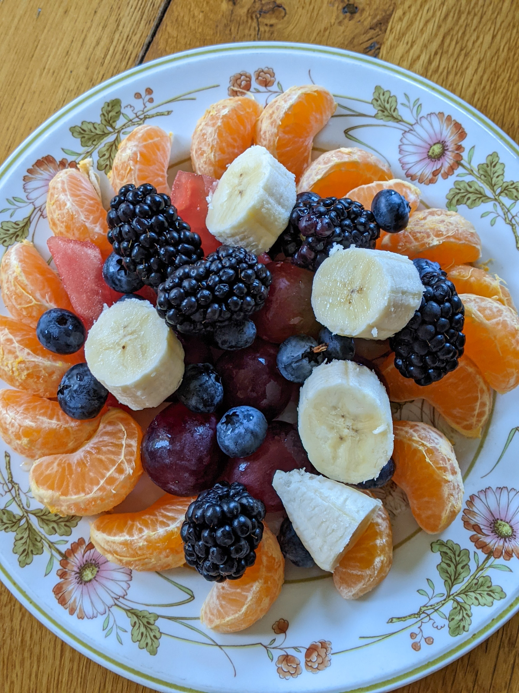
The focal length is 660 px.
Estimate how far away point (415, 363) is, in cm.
17.0
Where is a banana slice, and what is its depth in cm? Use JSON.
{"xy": [346, 422], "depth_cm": 17.6}
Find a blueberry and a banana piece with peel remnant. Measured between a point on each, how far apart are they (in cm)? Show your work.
Blueberry: at (81, 393), depth ≈ 18.1 cm
Banana piece with peel remnant: at (365, 293), depth ≈ 17.1 cm
Difference across the image ≈ 8.1 cm
Depth difference = 18.1 - 17.1 = 1.0 cm
Distance = √(difference across the image² + depth difference²) = √(8.1² + 1.0²) = 8.2 cm
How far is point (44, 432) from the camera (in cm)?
18.6
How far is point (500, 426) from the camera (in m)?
0.195
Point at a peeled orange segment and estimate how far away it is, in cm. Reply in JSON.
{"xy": [91, 470], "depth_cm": 18.3}
